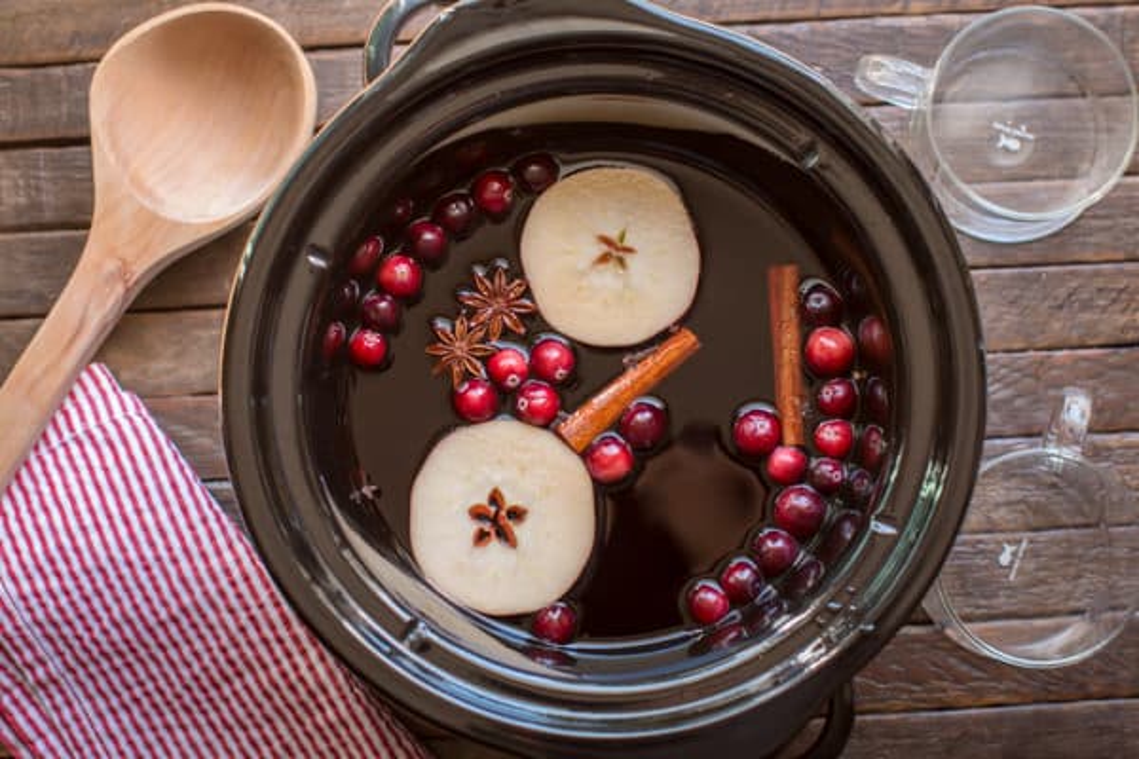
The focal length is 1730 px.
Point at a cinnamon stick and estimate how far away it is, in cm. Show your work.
Position in the image: (786, 350)
Edges: (783, 266), (792, 444)
Span in the image = sqrt((792 - 783)**2 + (444 - 266)**2) = 178 px
Real span ~ 7.3 cm
Distance from the camera = focal length * real span / span in the image = 1730 * 7.3 / 178 = 70.9 cm
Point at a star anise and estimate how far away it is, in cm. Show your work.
Position in the image: (498, 302)
Edges: (475, 279), (524, 329)
Span in the image = sqrt((524 - 475)**2 + (329 - 279)**2) = 70 px
Real span ~ 2.9 cm
Distance from the camera = focal length * real span / span in the image = 1730 * 2.9 / 70 = 71.7 cm
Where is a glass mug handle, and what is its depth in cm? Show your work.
Position in the image: (893, 80)
Edges: (855, 69), (925, 88)
Span in the image = sqrt((925 - 855)**2 + (88 - 69)**2) = 73 px
Real span ~ 3.3 cm
Distance from the camera = focal length * real span / span in the image = 1730 * 3.3 / 73 = 78.2 cm
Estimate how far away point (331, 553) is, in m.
0.652
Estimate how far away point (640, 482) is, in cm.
71.3
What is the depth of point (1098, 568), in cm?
79.7
